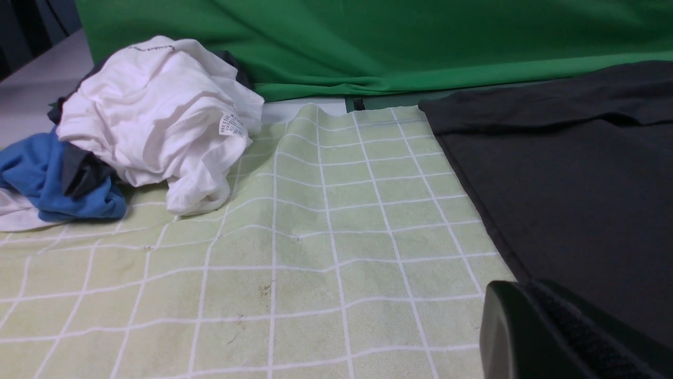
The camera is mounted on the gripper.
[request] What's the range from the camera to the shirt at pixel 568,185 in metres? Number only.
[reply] 0.422
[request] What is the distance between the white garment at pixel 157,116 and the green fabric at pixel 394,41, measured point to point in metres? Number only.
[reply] 0.326
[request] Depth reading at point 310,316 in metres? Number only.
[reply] 0.311
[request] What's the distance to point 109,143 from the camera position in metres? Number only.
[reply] 0.443
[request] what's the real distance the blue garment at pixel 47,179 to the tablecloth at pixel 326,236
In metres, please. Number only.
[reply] 0.246
